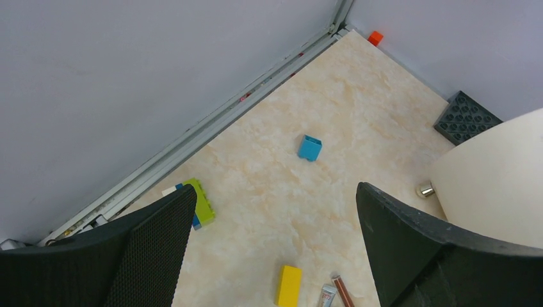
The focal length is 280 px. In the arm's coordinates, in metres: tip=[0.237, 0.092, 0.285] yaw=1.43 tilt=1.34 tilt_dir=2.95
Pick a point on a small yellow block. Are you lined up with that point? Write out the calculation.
Small yellow block: pixel (291, 273)
Where the gripper would land if lowered straight down: (237, 252)
Offset right in the image ≈ 0.071 m
Offset up in the image ≈ -0.027 m
Image right, in the arm's axes = (cos(yaw), sin(yaw)) = (cos(1.43), sin(1.43)) = (0.140, 0.990)
Image up, in the arm's axes = (-sin(yaw), cos(yaw)) = (-0.990, 0.140)
Move = offset right × image right + offset up × image up = 0.071 × (0.140, 0.990) + (-0.027) × (-0.990, 0.140) = (0.037, 0.067) m
Target = tip + move = (0.237, 0.092) + (0.037, 0.067) = (0.274, 0.159) m
Length of the move = √(0.037² + 0.067²) = 0.077 m
Lined up (within 0.02 m)? 0.077 ≥ 0.02, so no
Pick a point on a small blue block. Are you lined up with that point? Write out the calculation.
Small blue block: pixel (312, 144)
Where the gripper would land if lowered straight down: (237, 252)
Offset right in the image ≈ 0.107 m
Offset up in the image ≈ 0.167 m
Image right, in the arm's axes = (cos(yaw), sin(yaw)) = (cos(1.43), sin(1.43)) = (0.140, 0.990)
Image up, in the arm's axes = (-sin(yaw), cos(yaw)) = (-0.990, 0.140)
Move = offset right × image right + offset up × image up = 0.107 × (0.140, 0.990) + 0.167 × (-0.990, 0.140) = (-0.150, 0.129) m
Target = tip + move = (0.237, 0.092) + (-0.150, 0.129) = (0.087, 0.221) m
Length of the move = √((-0.150)² + 0.129²) = 0.198 m
Lined up (within 0.02 m)? 0.198 ≥ 0.02, so no
